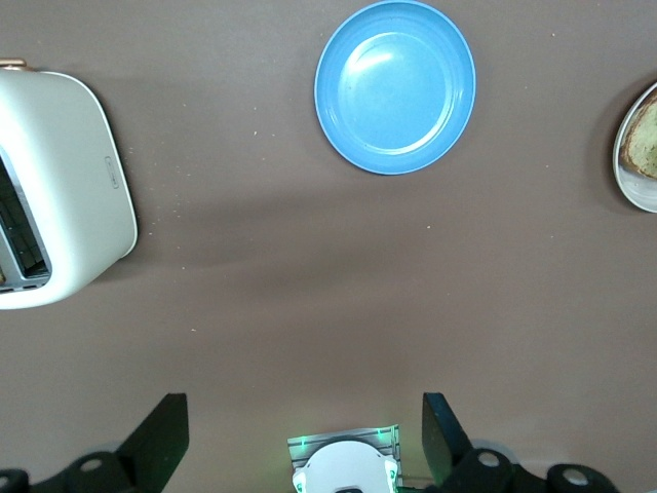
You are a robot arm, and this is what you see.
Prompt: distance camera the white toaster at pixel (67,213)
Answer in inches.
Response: ~14.7 inches

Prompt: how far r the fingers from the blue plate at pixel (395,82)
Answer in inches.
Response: ~17.0 inches

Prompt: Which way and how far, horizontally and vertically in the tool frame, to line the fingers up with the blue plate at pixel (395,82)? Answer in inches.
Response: 3.5 inches right, 9.5 inches up

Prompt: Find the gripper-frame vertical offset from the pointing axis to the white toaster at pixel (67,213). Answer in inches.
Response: 3.1 inches up

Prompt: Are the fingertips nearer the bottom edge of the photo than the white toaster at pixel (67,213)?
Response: Yes

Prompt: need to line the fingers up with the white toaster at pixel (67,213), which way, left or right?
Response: Left

